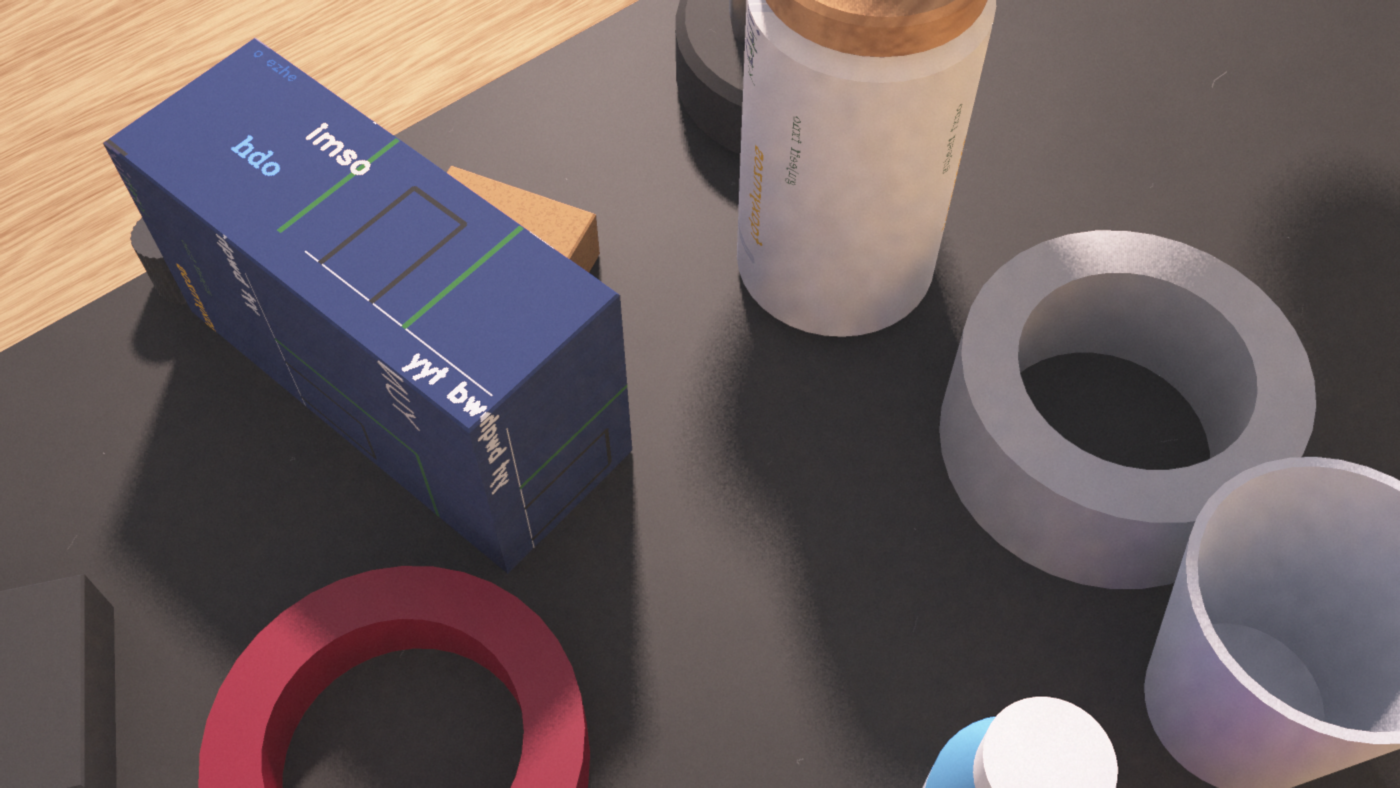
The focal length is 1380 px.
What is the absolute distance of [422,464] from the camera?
43.6 cm

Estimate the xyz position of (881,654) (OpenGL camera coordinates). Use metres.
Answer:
(0.058, -0.083, -0.443)

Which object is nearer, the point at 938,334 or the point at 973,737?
the point at 973,737

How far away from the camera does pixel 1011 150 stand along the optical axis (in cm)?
55.7

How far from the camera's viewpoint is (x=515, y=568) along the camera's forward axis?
458 millimetres

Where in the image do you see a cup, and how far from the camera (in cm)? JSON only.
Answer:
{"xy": [1286, 626], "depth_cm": 43.5}

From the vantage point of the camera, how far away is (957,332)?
51.0 centimetres

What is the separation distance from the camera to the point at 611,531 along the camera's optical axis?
0.466 meters

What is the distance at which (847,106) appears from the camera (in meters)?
0.403

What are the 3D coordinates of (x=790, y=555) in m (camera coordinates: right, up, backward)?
(0.030, -0.054, -0.461)

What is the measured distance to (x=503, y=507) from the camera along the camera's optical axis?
1.392ft

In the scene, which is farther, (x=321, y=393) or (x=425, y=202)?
(x=321, y=393)

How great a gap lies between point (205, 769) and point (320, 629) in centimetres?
5.1

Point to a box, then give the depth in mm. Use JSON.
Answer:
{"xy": [385, 297], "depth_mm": 403}

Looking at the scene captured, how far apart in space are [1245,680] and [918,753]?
111 millimetres

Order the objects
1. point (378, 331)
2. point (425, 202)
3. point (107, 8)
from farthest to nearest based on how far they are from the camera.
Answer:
1. point (107, 8)
2. point (425, 202)
3. point (378, 331)

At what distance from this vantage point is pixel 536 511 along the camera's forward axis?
17.56 inches

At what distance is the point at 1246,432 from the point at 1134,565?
54 millimetres
